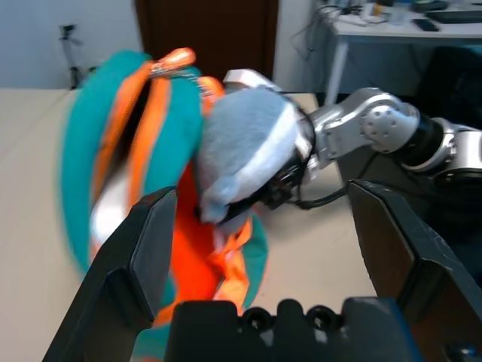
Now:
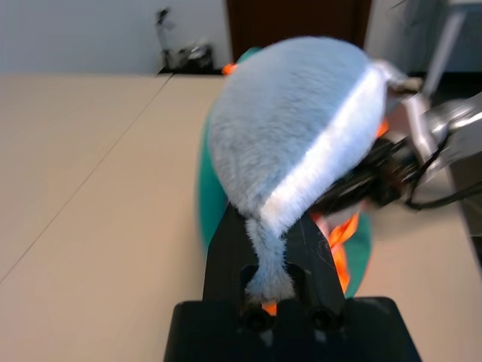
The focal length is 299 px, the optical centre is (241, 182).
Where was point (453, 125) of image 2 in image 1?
[327, 127]
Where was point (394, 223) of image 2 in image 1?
[290, 224]
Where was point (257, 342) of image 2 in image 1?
on the gripper
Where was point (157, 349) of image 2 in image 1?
out of view
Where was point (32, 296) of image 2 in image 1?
out of view
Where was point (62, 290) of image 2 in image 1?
out of view
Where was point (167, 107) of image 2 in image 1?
[62, 122]
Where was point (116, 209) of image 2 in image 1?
out of view
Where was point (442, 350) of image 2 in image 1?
hidden
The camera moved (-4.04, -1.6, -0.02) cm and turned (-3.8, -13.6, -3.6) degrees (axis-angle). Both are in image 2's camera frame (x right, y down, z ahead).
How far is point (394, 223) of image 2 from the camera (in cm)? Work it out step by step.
Same point in image 1: (290, 224)
Lens distortion: small
Corrected for the turn = (290, 224) rotated by (3.8, 13.6, 3.6) degrees = (364, 212)
Shift in x = 364 - 394 = -30 px
Pixels from centre = 364 - 241 = 123 px
Depth = (focal length * move right - pixels from centre * move ahead) / shift = (299 * (-4.04) - 123 * (-0.02)) / (-30) = (-1207.96 - (-2.46)) / (-30) = -1205.5 / (-30) = 40.2 cm
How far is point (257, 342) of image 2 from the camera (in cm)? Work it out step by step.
Same point in image 1: it moves with the camera, so can't triangulate
Estimated depth: about 6.0 cm
